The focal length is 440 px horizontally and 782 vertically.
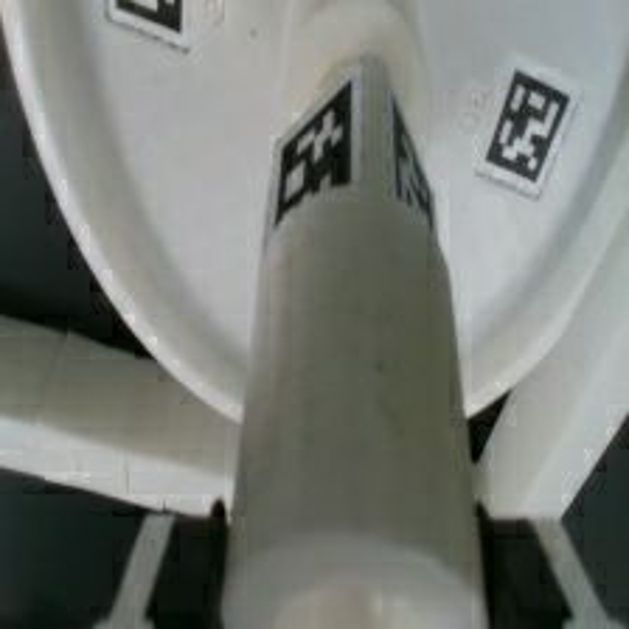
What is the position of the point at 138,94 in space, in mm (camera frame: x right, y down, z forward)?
(-59, -40, 146)

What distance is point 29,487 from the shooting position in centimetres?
23.6

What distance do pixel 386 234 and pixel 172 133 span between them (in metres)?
0.095

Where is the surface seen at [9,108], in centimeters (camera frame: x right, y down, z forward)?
(-10.6, -3.9, 15.2)

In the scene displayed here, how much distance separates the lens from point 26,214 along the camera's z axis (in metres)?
0.169

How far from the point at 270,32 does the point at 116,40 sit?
0.159 feet

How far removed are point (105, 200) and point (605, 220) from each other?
0.566 feet

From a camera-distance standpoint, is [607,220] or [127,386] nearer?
[607,220]

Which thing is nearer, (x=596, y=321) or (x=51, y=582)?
(x=596, y=321)

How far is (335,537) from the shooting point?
64 millimetres

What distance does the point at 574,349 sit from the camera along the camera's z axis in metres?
0.168

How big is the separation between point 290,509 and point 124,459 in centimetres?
13.3

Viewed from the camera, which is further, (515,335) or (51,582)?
(51,582)

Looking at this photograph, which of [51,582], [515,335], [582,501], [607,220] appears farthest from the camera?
[51,582]

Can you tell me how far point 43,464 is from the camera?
180 mm

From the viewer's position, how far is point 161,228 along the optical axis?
166mm

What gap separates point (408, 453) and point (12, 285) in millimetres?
181

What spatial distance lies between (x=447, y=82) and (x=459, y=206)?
2.9 centimetres

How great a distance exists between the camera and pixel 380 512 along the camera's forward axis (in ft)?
0.214

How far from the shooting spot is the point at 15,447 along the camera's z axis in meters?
0.175

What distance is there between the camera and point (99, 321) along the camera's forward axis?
0.622 ft

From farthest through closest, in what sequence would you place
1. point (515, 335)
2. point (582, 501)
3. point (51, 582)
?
point (51, 582) → point (582, 501) → point (515, 335)

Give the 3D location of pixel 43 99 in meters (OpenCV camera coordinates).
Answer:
(-0.083, -0.035, 0.134)
